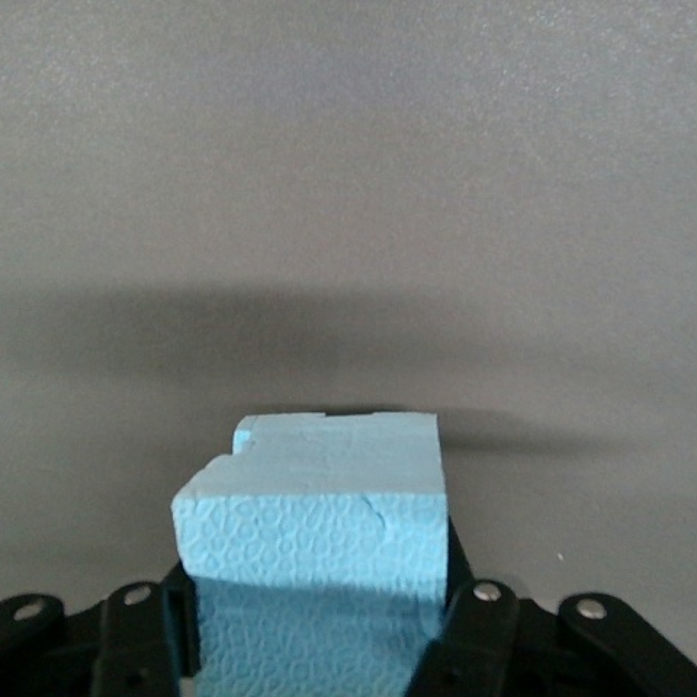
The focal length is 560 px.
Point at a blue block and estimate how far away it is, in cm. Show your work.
Location: (312, 530)
Opposite edges: (180, 555), (446, 555)
Size in pixels = 446 - 180 = 266 px
Actual size ≈ 5.6 cm
Distance from the camera = focal length × actual size / size in pixels = 560 × 5.6 / 266 = 11.8 cm
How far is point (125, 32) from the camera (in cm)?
16.6
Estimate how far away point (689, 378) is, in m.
0.18
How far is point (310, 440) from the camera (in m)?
0.15
